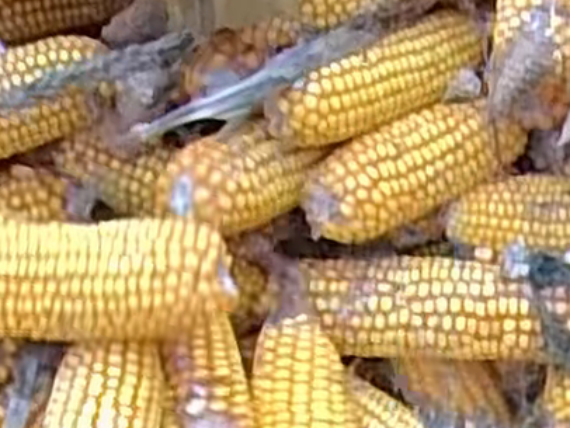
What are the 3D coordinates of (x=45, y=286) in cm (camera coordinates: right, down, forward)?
(-10.3, 3.1, 47.0)

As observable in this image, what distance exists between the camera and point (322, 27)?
51.8 cm

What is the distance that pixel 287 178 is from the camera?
549mm

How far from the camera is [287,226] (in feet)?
1.975

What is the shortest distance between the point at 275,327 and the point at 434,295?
0.274 ft

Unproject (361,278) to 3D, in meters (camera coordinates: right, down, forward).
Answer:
(0.041, 0.035, 0.561)

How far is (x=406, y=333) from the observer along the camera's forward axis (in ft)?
1.795

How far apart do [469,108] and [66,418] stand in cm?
25.2

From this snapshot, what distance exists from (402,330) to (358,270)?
41 mm

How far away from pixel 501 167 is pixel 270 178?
0.123 m

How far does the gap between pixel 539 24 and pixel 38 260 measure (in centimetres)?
25.2

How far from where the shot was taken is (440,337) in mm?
542

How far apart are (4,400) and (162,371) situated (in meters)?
0.073

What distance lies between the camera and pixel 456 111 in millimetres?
546

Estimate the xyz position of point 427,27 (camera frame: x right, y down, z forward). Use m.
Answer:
(0.076, -0.099, 0.548)

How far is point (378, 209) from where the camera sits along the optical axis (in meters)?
0.527

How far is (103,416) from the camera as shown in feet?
1.565

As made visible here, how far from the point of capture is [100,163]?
1.884 ft
